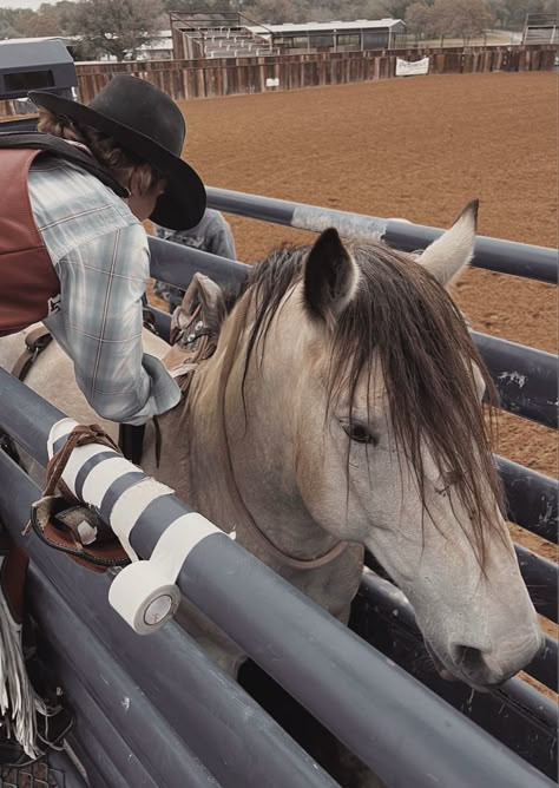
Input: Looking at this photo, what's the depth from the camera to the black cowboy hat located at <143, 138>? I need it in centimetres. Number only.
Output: 166.1
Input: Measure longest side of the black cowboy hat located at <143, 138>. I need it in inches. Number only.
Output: 14.2
